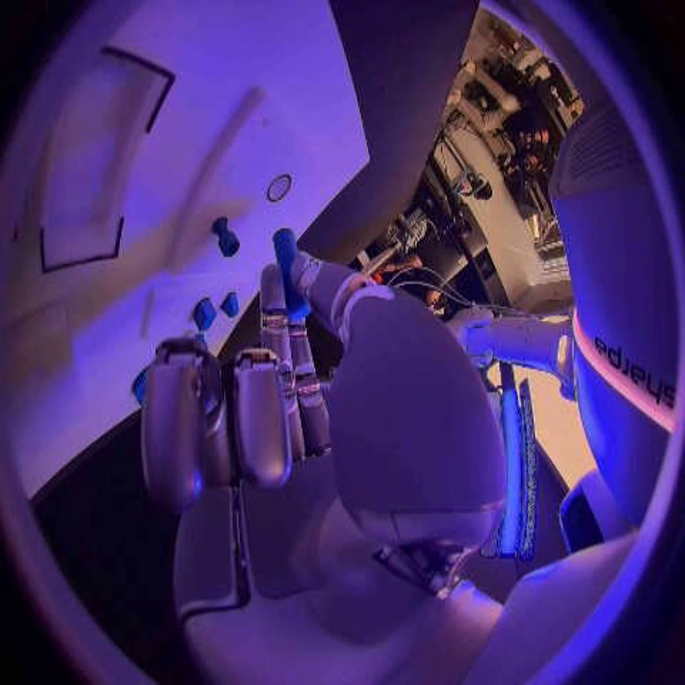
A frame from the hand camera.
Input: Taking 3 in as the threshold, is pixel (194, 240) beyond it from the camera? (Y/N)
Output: Y
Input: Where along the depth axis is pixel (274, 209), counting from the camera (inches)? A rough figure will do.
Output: 6
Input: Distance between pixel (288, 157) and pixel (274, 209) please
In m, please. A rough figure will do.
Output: 0.04
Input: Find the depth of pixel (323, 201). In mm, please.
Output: 202
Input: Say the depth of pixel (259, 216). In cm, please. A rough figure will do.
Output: 14
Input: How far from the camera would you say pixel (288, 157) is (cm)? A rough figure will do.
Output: 11
